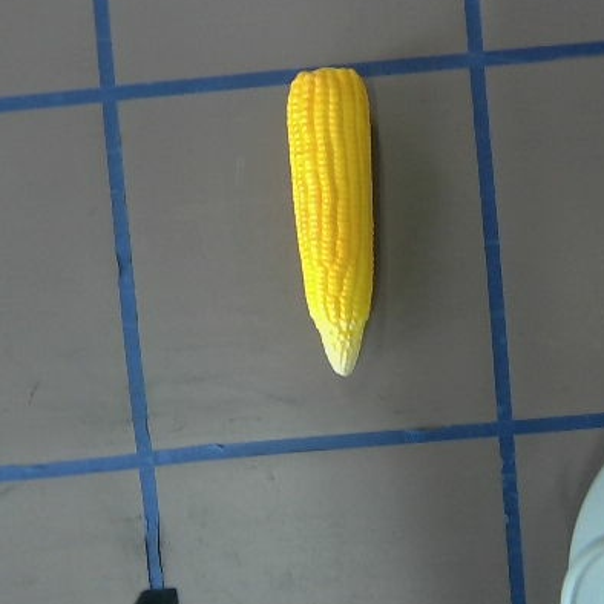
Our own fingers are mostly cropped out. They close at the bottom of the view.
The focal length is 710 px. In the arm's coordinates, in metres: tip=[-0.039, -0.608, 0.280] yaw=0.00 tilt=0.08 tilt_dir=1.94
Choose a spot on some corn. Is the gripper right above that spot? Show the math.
Corn: at (328, 134)
Going straight down, the gripper lands at: (369, 428)
Error right in the picture ≈ -0.022 m
Error up in the picture ≈ 0.170 m
Picture right, in the arm's axes = (cos(yaw), sin(yaw)) = (cos(0.00), sin(0.00)) = (1.000, 0.000)
Picture up, in the arm's axes = (-sin(yaw), cos(yaw)) = (0.000, 1.000)
Move = error right · picture right + error up · picture up = -0.022 · (1.000, 0.000) + 0.170 · (0.000, 1.000) = (-0.022, 0.170) m
Goal = tip + move = (-0.039, -0.608) + (-0.022, 0.170) = (-0.061, -0.438) m
Distance to move = √((-0.022)² + 0.170²) = 0.171 m
Lined up (within 0.02 m)? 0.171 ≥ 0.02, so no
